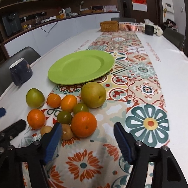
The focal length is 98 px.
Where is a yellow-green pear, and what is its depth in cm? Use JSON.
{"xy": [93, 94], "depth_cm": 16.6}
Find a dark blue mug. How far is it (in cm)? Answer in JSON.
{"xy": [20, 71], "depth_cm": 30.2}
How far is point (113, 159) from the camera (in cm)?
12.2
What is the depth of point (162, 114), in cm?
15.1
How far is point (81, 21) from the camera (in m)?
1.54
